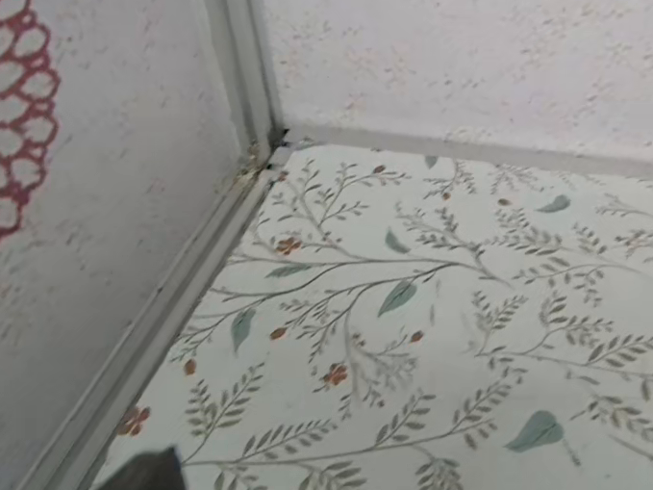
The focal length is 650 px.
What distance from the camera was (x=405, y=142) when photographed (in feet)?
1.729

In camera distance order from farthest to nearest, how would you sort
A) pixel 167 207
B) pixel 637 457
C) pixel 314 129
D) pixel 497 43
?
1. pixel 314 129
2. pixel 167 207
3. pixel 497 43
4. pixel 637 457

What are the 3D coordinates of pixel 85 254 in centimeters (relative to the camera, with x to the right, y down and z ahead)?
(-14.1, 0.0, 45.2)

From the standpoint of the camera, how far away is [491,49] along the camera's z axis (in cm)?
48.0

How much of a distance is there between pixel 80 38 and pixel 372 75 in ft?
0.715

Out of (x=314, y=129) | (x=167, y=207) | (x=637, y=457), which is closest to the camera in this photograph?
(x=637, y=457)

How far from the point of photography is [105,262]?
0.469 m

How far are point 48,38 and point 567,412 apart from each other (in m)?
0.342

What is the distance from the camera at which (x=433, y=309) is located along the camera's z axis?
16.19 inches

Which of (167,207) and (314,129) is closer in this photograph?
(167,207)

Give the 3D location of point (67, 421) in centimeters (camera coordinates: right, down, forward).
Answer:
(-14.0, 8.8, 44.2)

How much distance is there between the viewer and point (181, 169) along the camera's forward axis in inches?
20.53

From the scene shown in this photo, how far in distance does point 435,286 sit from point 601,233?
122 millimetres

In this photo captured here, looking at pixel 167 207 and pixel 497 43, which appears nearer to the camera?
pixel 497 43

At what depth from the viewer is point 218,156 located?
21.95 inches

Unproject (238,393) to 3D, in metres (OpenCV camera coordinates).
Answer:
(-0.042, 0.072, 0.397)

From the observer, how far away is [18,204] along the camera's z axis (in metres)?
0.399

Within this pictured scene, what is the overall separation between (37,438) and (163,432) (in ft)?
0.325

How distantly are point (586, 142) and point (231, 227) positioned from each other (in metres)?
0.282

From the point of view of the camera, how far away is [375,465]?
35.4cm

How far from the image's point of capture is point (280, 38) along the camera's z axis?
54.6 centimetres

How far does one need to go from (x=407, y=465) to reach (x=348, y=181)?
0.708ft

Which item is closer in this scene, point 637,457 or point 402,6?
point 637,457
